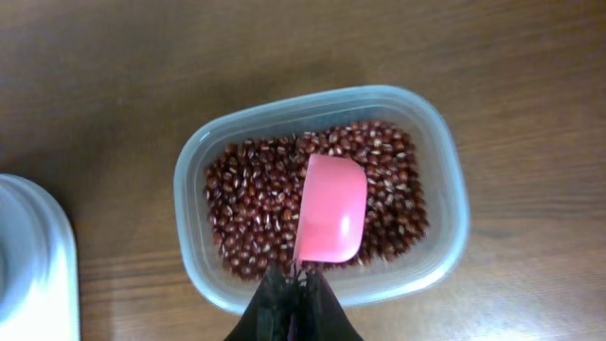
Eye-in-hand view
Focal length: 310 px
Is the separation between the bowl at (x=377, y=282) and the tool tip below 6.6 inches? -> Yes
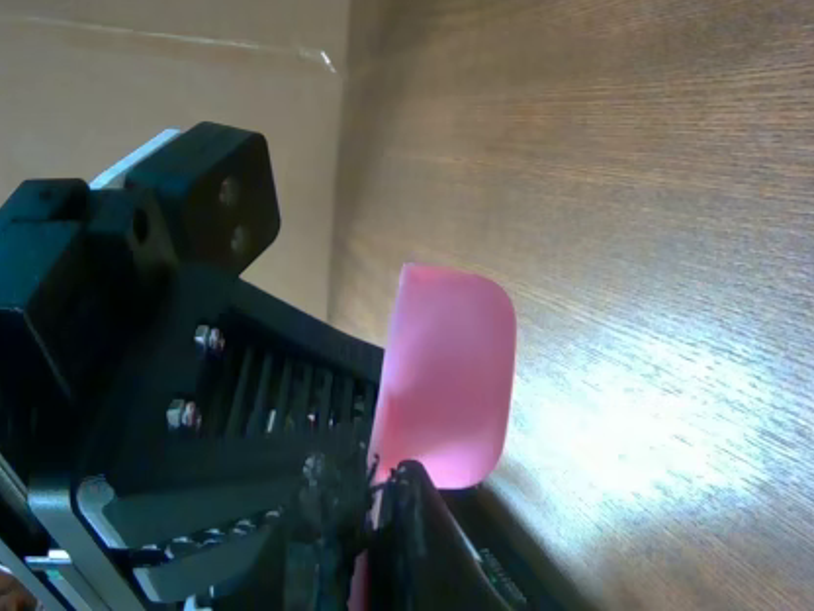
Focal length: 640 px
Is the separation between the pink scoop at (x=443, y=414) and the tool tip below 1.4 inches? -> Yes
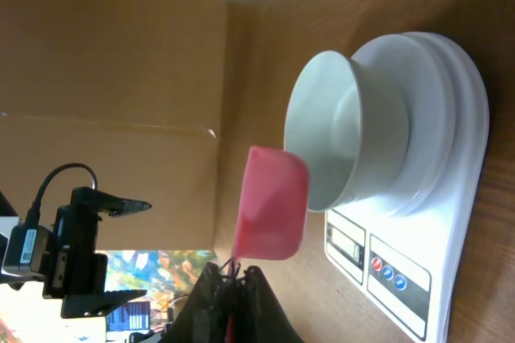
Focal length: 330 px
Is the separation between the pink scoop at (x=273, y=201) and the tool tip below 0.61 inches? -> No
